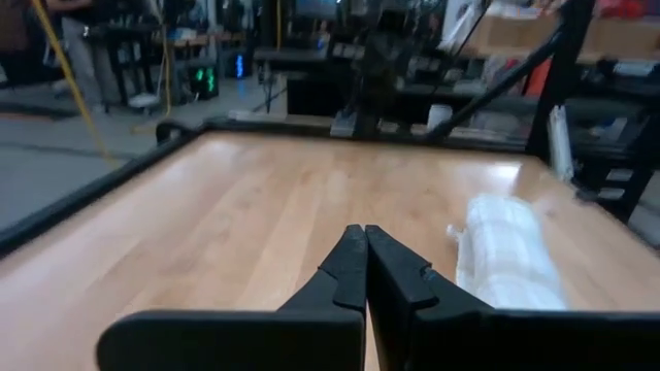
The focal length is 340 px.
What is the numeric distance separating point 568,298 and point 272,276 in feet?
0.965

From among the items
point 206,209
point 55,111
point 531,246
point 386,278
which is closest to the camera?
point 386,278

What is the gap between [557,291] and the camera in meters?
0.257

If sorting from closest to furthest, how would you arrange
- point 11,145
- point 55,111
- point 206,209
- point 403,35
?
point 206,209, point 403,35, point 11,145, point 55,111

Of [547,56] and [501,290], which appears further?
[547,56]

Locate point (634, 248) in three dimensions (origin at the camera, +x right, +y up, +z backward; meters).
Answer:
(0.375, -0.074, -0.411)

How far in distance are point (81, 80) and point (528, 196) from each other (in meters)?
4.697

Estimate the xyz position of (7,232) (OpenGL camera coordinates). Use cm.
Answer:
(-36.0, -4.8, -36.6)

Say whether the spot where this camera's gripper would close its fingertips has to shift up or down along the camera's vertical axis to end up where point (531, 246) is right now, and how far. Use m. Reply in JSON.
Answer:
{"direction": "down", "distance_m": 0.033}

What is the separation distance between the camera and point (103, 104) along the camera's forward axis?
13.032 feet

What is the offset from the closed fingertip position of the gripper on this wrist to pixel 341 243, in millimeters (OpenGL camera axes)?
(-8, 4, 18)

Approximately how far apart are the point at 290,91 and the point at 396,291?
1471 mm

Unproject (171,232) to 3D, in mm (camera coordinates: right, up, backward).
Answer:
(-194, -52, -400)

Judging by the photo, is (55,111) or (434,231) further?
(55,111)

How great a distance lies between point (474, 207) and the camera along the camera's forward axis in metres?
0.384

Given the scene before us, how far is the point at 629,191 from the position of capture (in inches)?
27.64

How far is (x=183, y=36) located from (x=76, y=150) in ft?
7.117

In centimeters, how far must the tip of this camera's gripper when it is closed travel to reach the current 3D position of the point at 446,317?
5.9

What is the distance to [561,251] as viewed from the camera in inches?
15.70

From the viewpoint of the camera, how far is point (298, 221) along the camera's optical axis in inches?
17.17

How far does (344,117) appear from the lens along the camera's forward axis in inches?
31.24

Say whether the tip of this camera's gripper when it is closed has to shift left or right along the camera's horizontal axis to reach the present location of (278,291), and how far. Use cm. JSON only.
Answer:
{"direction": "left", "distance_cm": 6.2}

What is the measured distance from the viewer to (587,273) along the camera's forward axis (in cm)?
36.2

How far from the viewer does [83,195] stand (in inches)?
17.59

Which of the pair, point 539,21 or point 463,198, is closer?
point 463,198

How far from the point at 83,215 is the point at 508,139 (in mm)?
792

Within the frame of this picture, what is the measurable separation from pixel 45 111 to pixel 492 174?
16.702 feet
